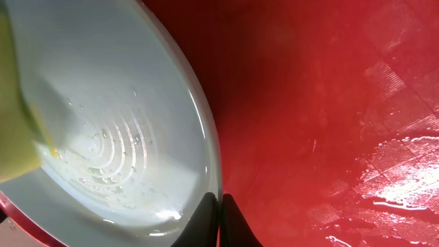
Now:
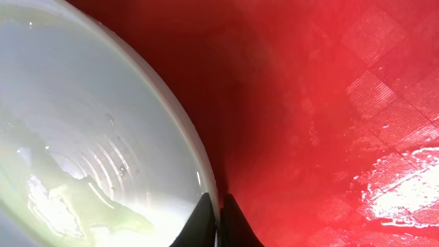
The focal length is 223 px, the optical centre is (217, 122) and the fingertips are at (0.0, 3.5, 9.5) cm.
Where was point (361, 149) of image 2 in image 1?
[365, 133]
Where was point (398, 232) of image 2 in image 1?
[389, 211]
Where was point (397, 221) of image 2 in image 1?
[389, 201]
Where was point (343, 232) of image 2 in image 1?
[339, 207]
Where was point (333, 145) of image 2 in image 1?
[340, 128]
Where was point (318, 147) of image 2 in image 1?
[325, 128]
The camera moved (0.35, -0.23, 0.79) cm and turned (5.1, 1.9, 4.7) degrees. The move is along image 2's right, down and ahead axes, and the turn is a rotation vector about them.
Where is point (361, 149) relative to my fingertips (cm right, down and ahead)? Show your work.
Match in image 1: (365, 133)
Lens distortion: small
With the camera's turn undone = (365, 133) rotated by (-5.1, -1.9, -4.7) degrees = (357, 141)
Shift in y = 141 − 149 = -8 px, too small to triangulate
Depth by eye ≈ 7.5 cm
Right of the camera = (x − centre x) × depth ÷ focal length = (361 − 217) × 7.5 ÷ 223 = 4.8 cm
Down from the camera = (y − centre y) × depth ÷ focal length = (149 − 122) × 7.5 ÷ 223 = 0.9 cm
From the fingertips = (right, down, depth) − fingertips = (4.8, 0.9, 7.5) − (0.0, 3.5, 9.5) = (4.8, -2.6, -2.0) cm
Would the fingertips close on that exact spot? no
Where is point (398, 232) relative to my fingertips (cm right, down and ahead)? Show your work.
Match in image 1: (389, 211)
Lens distortion: small, but the parallax is too slight for a reliable depth
Depth by eye ≈ 8.3 cm
Right of the camera = (x − centre x) × depth ÷ focal length = (398 − 217) × 8.3 ÷ 223 = 6.7 cm
Down from the camera = (y − centre y) × depth ÷ focal length = (232 − 122) × 8.3 ÷ 223 = 4.1 cm
From the fingertips = (right, down, depth) − fingertips = (6.7, 4.1, 8.3) − (0.0, 3.5, 9.5) = (6.7, 0.6, -1.2) cm
Would the fingertips close on that exact spot? no
